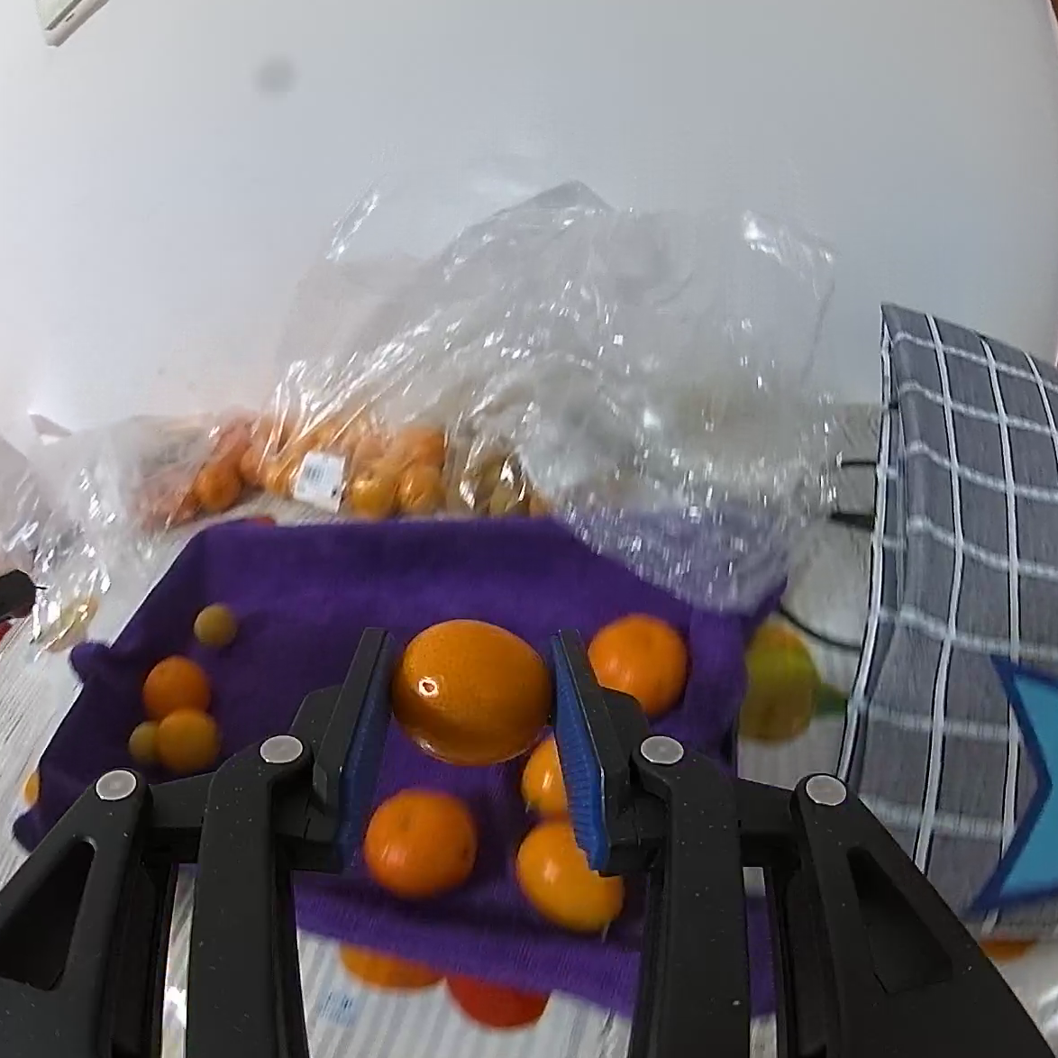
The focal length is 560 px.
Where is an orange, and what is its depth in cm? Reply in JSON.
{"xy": [468, 688], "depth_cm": 10.2}
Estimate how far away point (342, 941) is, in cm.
14.5
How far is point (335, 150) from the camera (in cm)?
34.0
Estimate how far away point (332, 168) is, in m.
0.349
